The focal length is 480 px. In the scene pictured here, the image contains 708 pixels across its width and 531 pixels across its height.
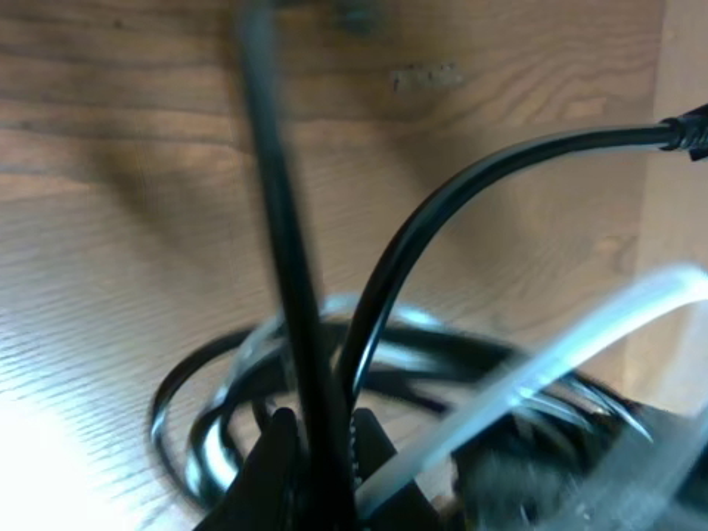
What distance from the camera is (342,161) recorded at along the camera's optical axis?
12.49 inches

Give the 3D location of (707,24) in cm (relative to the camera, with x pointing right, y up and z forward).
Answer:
(45.4, 31.0, 63.8)

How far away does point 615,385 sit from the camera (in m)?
0.816

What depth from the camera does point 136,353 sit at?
24.3 centimetres

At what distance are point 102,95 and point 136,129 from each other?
0.067 ft

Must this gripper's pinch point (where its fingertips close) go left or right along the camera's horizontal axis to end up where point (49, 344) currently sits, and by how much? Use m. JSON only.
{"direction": "left", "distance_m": 0.135}

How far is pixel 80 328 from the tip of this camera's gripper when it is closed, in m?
0.178

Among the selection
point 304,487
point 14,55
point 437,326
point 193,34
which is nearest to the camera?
point 304,487

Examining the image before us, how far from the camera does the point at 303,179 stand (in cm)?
29.8

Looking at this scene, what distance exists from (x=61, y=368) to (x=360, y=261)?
0.651ft

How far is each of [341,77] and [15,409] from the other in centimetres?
25.4

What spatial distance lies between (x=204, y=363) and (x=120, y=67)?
16.1 cm

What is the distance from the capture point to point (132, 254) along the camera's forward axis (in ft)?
0.762

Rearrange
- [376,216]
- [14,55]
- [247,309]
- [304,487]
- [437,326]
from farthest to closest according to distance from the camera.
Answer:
[437,326] → [376,216] → [247,309] → [14,55] → [304,487]

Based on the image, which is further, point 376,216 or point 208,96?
point 376,216

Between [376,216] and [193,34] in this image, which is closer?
[193,34]

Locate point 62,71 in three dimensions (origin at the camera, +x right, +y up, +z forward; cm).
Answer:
(-12.5, 8.4, 19.8)

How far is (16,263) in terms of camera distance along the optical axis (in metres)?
0.199

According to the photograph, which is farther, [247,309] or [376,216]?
[376,216]

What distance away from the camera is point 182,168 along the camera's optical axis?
0.796ft

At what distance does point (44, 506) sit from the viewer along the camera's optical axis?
0.225m

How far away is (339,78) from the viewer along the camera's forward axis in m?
0.303

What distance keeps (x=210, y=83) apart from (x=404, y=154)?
15.9cm

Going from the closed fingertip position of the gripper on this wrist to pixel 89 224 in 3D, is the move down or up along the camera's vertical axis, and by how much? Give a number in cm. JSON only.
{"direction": "up", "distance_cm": 5.3}

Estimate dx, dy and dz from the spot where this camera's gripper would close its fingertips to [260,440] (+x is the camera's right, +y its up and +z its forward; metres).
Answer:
(-0.009, 0.005, -0.017)

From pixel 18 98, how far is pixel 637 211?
0.785 m

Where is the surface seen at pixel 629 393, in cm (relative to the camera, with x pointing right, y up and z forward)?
(46.9, -21.8, 84.1)
